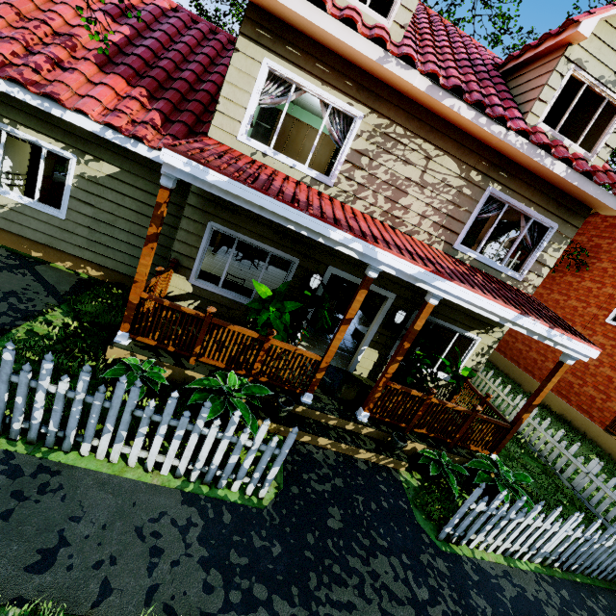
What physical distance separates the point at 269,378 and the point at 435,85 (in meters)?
5.89

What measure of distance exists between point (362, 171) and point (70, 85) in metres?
5.74

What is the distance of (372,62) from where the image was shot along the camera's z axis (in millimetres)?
5160

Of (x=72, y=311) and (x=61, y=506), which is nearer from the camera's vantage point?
(x=61, y=506)

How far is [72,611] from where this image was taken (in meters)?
2.52

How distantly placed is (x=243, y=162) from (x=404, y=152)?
317 centimetres

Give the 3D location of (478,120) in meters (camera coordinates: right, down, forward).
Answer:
(3.08, -3.38, 5.56)

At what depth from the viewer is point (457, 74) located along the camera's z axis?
18.3ft

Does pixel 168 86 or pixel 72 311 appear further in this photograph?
pixel 168 86

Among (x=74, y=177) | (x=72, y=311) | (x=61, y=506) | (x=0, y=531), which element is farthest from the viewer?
(x=74, y=177)

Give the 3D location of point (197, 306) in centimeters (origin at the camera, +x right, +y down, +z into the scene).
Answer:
(-244, -3, 683)

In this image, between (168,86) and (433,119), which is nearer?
(433,119)

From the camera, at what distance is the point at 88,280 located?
6.99m

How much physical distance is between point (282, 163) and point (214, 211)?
1.65 metres

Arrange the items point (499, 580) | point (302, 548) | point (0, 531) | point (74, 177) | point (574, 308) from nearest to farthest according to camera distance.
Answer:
point (0, 531)
point (302, 548)
point (499, 580)
point (74, 177)
point (574, 308)

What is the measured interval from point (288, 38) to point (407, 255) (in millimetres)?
4255

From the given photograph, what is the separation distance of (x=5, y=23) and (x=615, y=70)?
11670 mm

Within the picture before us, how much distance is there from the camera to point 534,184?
6.51 m

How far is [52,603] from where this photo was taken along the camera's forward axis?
2.51m

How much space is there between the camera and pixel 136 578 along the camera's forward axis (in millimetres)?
2865

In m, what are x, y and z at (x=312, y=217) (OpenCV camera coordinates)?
(0.06, -1.30, 4.41)

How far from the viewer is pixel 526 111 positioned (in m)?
6.09

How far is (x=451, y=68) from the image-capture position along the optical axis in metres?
5.79
